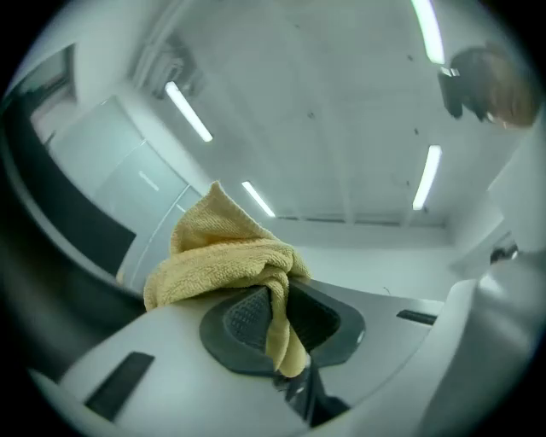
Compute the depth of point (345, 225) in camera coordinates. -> Approx. 3.42 metres
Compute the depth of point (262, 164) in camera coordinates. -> Approx. 2.91 metres
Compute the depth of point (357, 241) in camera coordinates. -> Approx. 2.98 metres
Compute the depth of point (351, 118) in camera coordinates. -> Approx. 1.52 metres
